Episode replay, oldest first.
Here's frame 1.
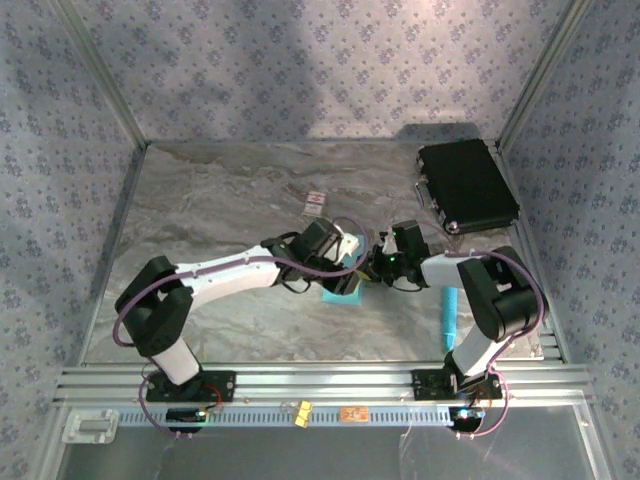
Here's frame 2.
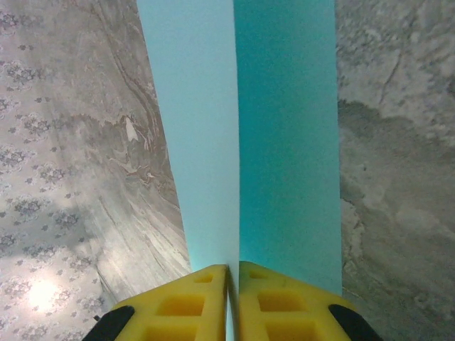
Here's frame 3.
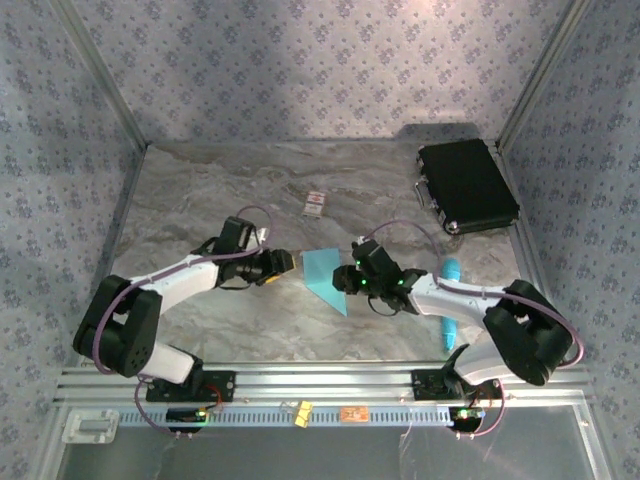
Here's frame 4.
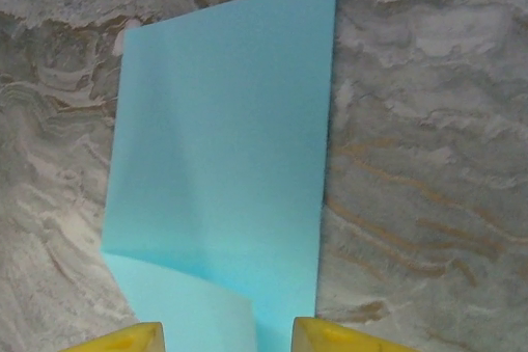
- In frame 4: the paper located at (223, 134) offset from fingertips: 0 cm left; 2 cm up; 8 cm forward
